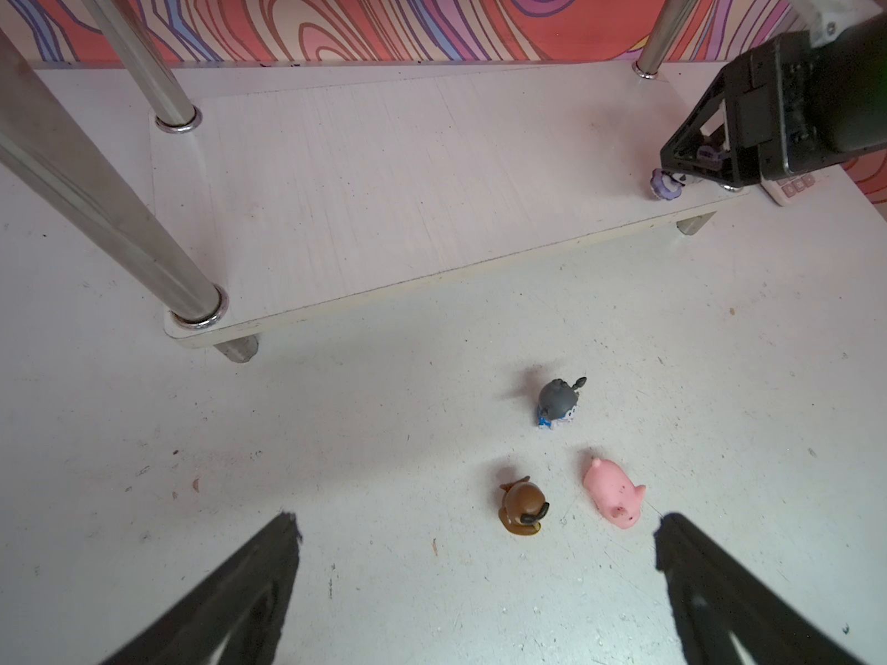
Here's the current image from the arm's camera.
Question: Looking at a transparency of this image from the side where it reads correctly, is the pink pig to the right or left?
A. right
B. left
Answer: A

Question: The pink pig would end up on which side, left or right, if the picture were turned through 360°?
A. right
B. left
Answer: A

